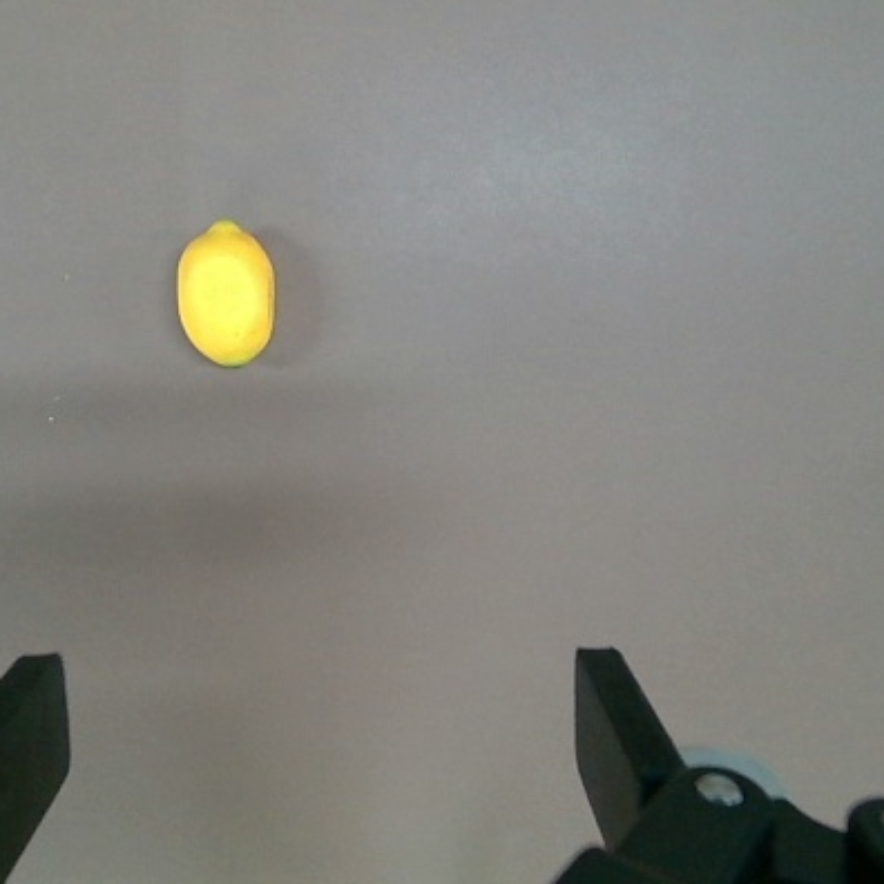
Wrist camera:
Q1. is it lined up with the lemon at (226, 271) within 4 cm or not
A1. No

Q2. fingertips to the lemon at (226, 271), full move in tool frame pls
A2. Left 7.7 cm, then up 6.6 cm, then forward 36.7 cm

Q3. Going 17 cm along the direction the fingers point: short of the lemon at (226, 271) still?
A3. Yes

